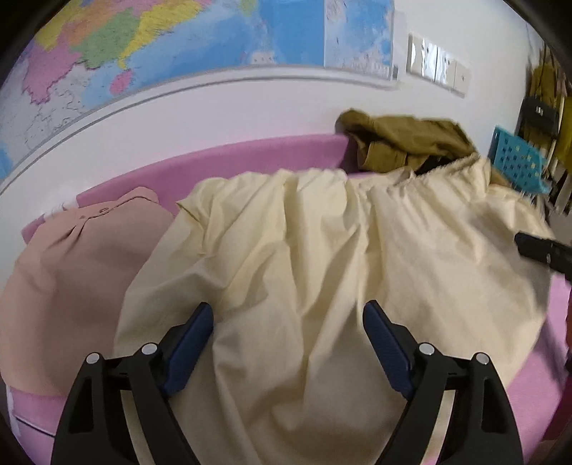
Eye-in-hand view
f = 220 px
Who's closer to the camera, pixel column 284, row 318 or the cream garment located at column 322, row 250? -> pixel column 284, row 318
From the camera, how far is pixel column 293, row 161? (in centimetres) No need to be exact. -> approx. 32 cm
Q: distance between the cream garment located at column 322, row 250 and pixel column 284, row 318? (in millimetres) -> approx. 51 mm
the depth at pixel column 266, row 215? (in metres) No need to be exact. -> approx. 0.15 m
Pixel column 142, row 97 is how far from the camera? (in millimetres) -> approx. 193 mm
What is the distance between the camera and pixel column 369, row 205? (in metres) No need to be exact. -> approx. 0.18 m
